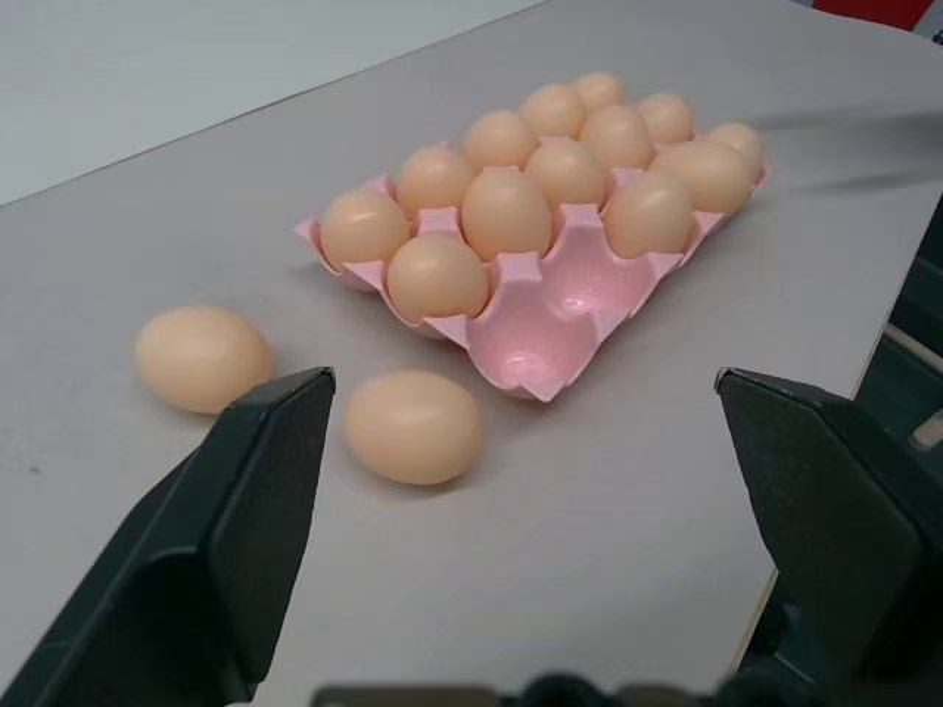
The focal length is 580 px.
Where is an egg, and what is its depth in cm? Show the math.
Location: (201, 357)
Edges: (151, 389), (247, 324)
Apparent span = √((247 - 151)² + (389 - 324)²) = 116 px
True span ≈ 3.8 cm
Depth = focal length × true span / apparent span = 580 × 3.8 / 116 = 19.0 cm
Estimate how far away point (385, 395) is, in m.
0.18
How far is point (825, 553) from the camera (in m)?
0.07
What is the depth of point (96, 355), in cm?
22.2
